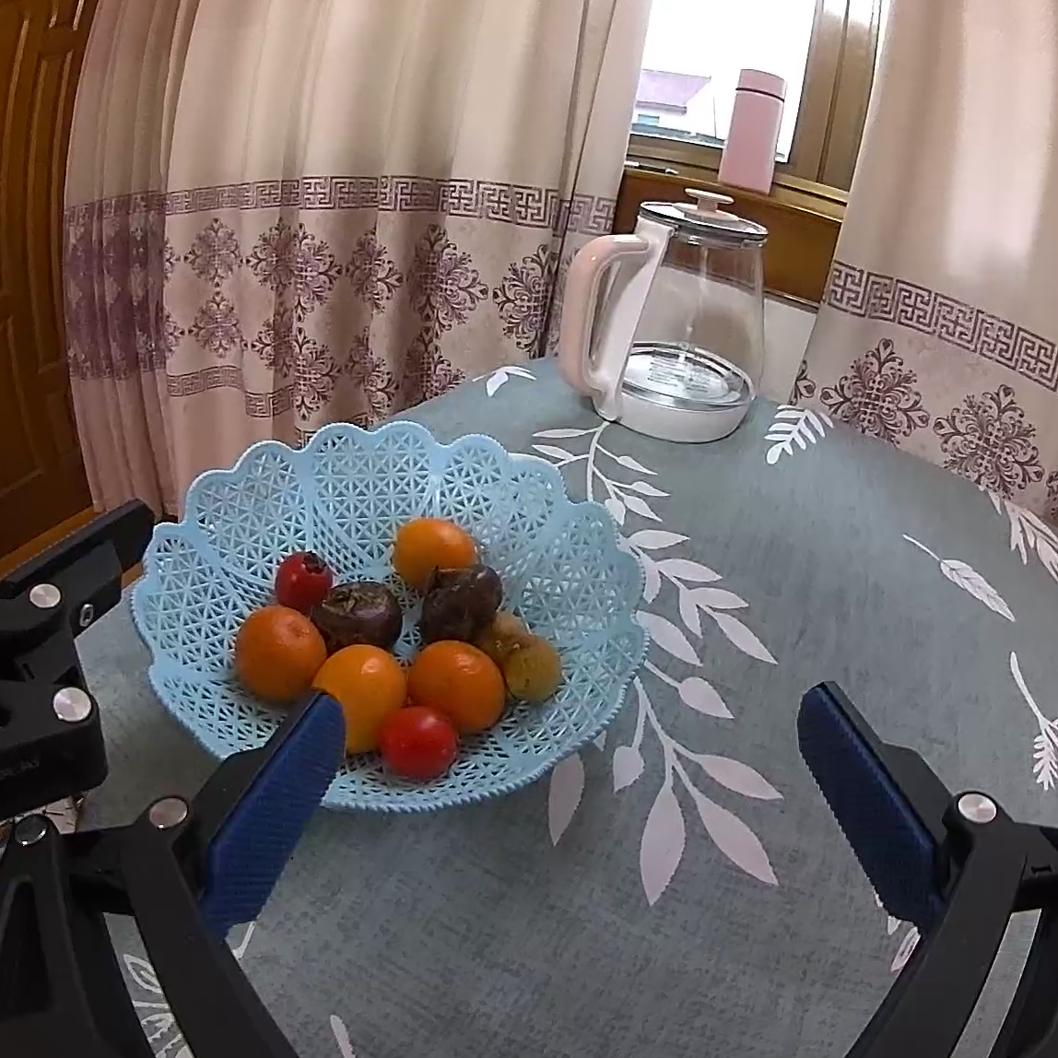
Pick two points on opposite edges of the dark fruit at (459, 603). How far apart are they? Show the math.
True size ≈ 3.2 cm
Edges: (423, 605), (499, 602)
Apparent size = √((499 - 423)² + (605 - 602)²) = 76 px
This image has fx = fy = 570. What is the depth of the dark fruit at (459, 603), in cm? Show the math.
Distance = focal length · true size / apparent size = 570 · 3.2 / 76 = 24.0 cm
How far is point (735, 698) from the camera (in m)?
0.257
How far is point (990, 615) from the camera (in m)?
0.323
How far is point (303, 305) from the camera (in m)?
0.725
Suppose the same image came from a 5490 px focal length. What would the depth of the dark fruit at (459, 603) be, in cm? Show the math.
Distance = focal length · true size / apparent size = 5490 · 3.2 / 76 = 231.2 cm
